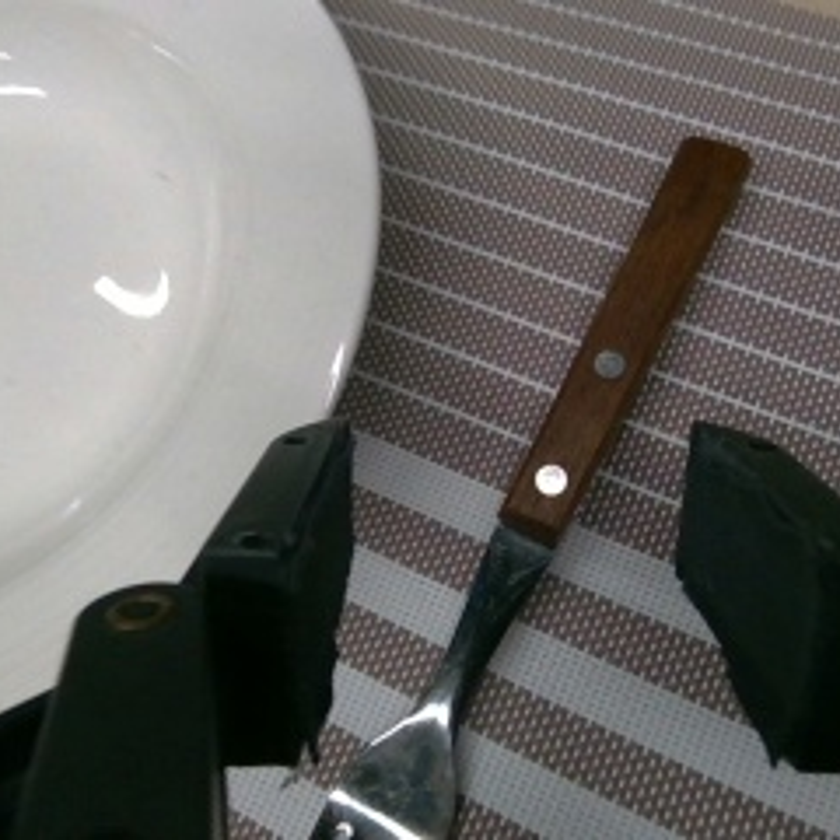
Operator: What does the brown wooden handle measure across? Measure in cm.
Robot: 1.5 centimeters
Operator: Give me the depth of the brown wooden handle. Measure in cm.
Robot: 16.6 centimeters
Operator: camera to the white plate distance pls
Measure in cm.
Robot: 19.0 centimeters
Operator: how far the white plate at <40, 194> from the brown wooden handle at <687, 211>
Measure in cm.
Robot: 15.7 centimeters
